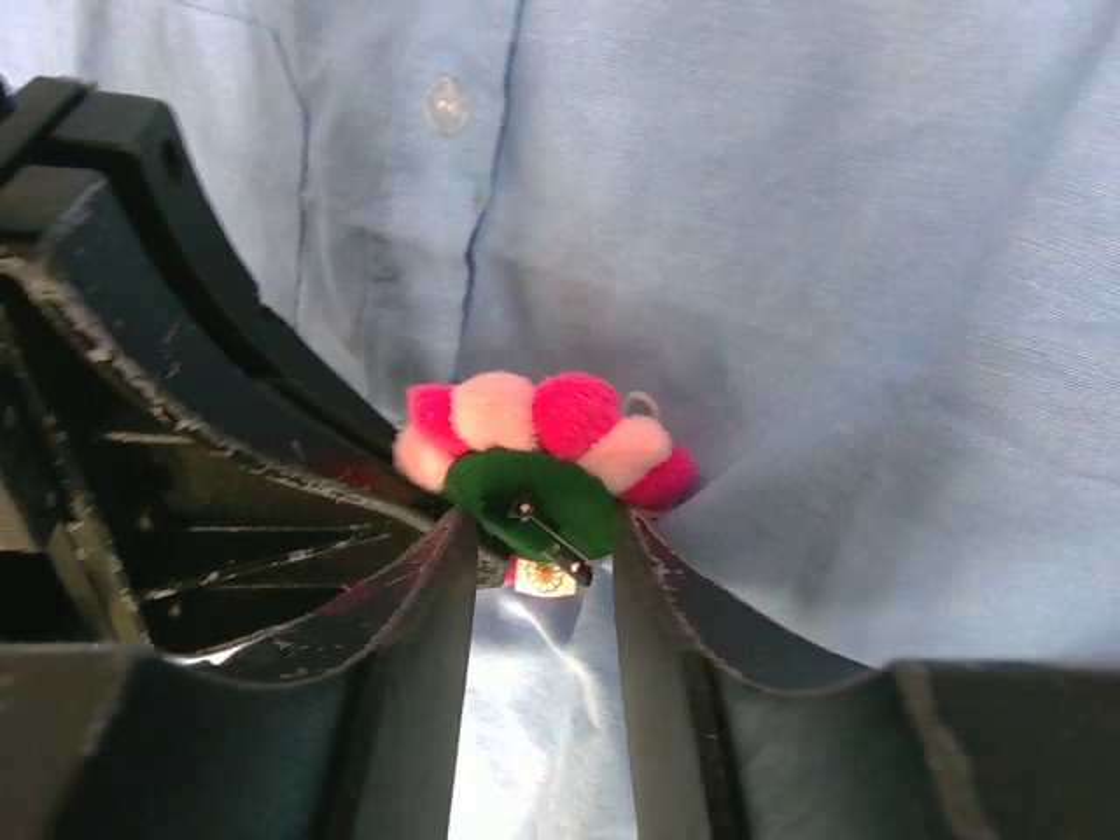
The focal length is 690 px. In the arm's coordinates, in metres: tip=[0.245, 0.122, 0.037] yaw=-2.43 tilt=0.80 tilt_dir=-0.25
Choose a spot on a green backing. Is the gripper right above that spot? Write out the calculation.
Green backing: pixel (525, 492)
Where the gripper would land: (542, 518)
Gap right in the picture ≈ -0.001 m
Gap up in the picture ≈ 0.006 m
Picture right, in the arm's axes = (cos(yaw), sin(yaw)) = (cos(-2.43), sin(-2.43)) = (-0.757, -0.653)
Picture up, in the arm's axes = (-sin(yaw), cos(yaw)) = (0.653, -0.757)
Move = gap right × picture right + gap up × picture up = -0.001 × (-0.757, -0.653) + 0.006 × (0.653, -0.757) = (0.005, -0.004) m
New position = tip + move = (0.245, 0.122) + (0.005, -0.004) = (0.250, 0.118) m
Length of the move = √(0.005² + (-0.004)²) = 0.006 m
Lined up (within 0.02 m)? 0.006 < 0.02, so yes
